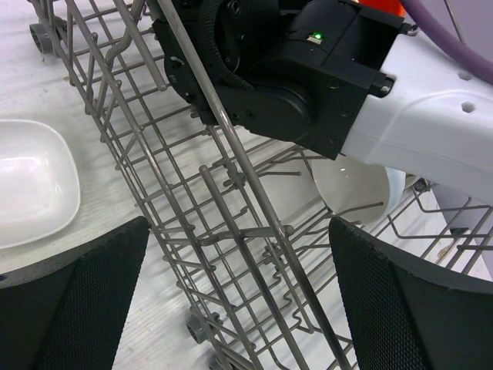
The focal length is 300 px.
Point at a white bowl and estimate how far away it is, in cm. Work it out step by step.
Location: (40, 190)
Endpoints: (40, 122), (40, 238)
Size in pixels = 238 - 122 = 116 px
Real size ≈ 9.8 cm
Depth = focal length · real size / size in pixels = 300 · 9.8 / 116 = 25.3 cm
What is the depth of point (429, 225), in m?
0.583
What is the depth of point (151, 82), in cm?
35.0
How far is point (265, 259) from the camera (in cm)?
37.5
